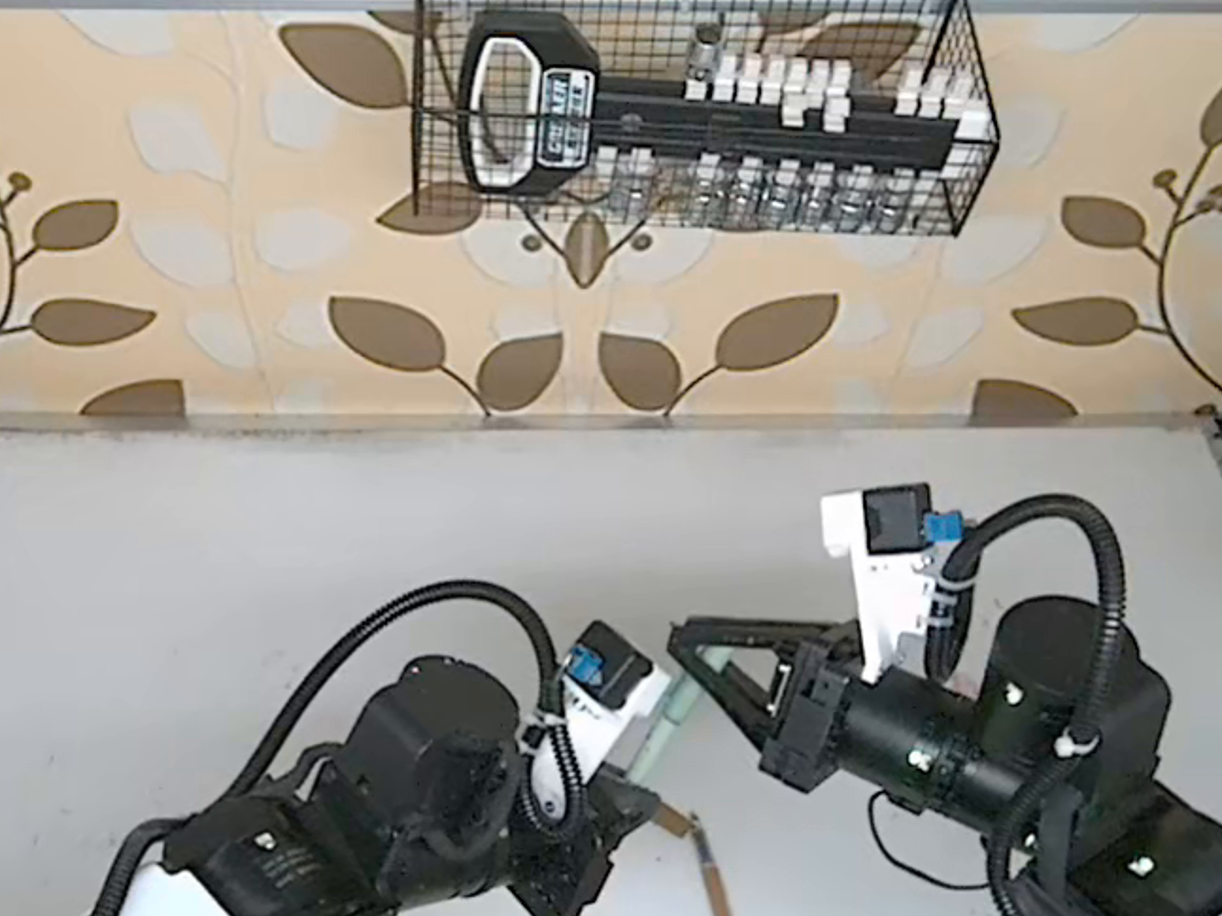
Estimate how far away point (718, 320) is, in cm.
117.7
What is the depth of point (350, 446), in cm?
121.2
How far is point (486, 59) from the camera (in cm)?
81.9
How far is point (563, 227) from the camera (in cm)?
110.7
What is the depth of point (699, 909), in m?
0.939
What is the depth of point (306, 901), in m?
0.557
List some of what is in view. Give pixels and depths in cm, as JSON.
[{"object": "black white remote tool", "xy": [535, 106], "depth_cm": 84.4}]
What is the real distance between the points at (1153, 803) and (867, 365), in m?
0.655
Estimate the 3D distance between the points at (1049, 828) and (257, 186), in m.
0.750
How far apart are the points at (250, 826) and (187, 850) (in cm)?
2.9
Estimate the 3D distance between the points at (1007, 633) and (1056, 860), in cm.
9.7
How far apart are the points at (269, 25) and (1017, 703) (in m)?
0.703
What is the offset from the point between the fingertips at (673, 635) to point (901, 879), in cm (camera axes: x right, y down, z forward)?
10.5, 11.6, -4.8
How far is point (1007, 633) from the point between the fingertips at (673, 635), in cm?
18.7
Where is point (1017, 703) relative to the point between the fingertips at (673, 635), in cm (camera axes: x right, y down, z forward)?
12.0, 2.0, -15.9
